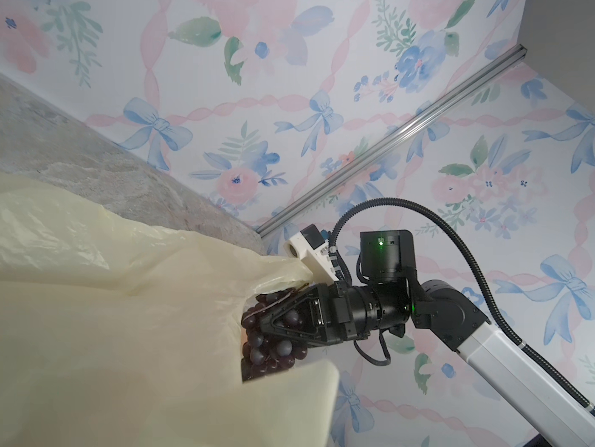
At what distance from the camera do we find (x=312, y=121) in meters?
0.776

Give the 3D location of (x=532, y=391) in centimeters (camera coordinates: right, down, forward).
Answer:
(26.6, 17.8, 31.5)

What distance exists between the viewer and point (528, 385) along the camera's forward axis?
0.317 m

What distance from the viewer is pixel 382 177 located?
0.935m

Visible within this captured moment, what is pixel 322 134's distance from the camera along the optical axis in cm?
82.5

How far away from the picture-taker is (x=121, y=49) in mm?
487

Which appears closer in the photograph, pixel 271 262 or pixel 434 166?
pixel 271 262

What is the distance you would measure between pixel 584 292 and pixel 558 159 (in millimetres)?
311

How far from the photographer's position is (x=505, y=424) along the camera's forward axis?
0.613m

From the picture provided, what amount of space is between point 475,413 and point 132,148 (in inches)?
37.38

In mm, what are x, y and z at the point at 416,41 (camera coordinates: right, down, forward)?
(292, -413, 719)

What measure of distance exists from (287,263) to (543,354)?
0.656m

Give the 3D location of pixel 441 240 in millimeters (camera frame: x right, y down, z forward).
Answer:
(399, 48, 794)

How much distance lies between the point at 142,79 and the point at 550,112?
39.09 inches

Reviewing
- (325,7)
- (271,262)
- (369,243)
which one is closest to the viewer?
(271,262)

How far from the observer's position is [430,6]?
0.665 metres

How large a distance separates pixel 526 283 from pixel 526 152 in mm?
332

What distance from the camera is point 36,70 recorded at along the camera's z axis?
1.501 feet

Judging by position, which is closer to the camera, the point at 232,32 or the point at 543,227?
the point at 232,32

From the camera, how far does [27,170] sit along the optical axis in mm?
378

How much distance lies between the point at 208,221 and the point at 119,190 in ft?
0.783

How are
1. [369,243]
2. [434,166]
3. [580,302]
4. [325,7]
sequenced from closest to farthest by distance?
[369,243] < [325,7] < [580,302] < [434,166]

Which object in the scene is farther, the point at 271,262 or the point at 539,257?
the point at 539,257
